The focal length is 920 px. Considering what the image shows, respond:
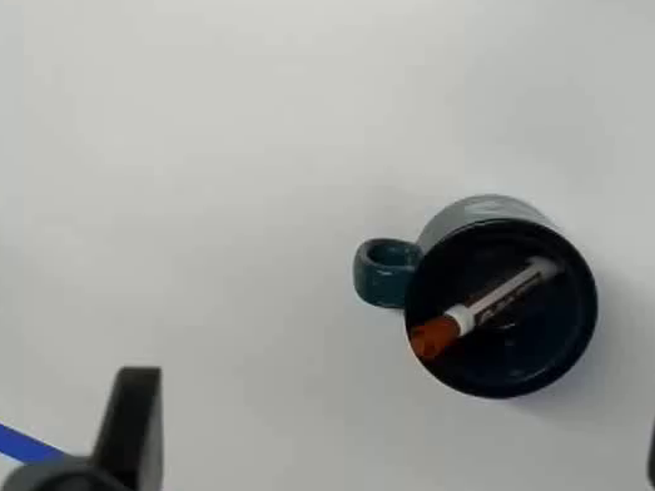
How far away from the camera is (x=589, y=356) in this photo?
61.0 cm

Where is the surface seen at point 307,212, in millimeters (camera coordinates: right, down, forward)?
(-14, -21, 606)

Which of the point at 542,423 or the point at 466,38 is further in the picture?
the point at 542,423

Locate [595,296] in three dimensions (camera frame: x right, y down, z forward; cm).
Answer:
(14.3, 2.8, 51.3)

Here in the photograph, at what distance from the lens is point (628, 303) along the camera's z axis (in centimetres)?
60.0

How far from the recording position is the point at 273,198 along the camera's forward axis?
0.605 metres

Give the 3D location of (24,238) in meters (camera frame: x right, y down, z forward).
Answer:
(-0.213, -0.005, 0.629)

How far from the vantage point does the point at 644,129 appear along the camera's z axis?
573mm

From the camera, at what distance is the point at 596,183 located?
1.914 feet

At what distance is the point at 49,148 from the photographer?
612mm

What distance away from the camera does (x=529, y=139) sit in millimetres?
581

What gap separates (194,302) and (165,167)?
95mm

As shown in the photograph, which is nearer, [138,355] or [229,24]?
[229,24]

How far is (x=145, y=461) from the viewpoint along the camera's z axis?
0.126 metres

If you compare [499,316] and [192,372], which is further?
[192,372]

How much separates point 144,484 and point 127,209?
19.84 inches

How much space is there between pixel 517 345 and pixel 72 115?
1.057 ft

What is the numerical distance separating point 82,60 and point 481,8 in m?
0.252

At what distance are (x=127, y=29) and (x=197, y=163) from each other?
3.77 inches

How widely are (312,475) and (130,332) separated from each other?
165 mm

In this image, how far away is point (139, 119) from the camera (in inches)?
23.66
